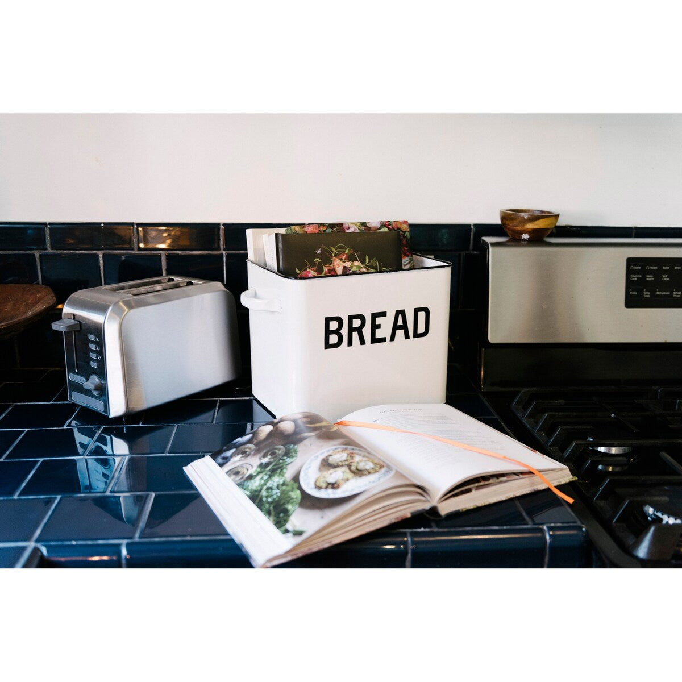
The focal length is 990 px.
The longest measurement of the open cookbook near x=359, y=475 is around 0.43 m.
Of the open cookbook near x=359, y=475 and the dark green book cover near x=337, y=253, the one in front from the camera's view is the open cookbook.
The real width of the stainless steel toaster near x=147, y=341 is roughly 0.18 m.
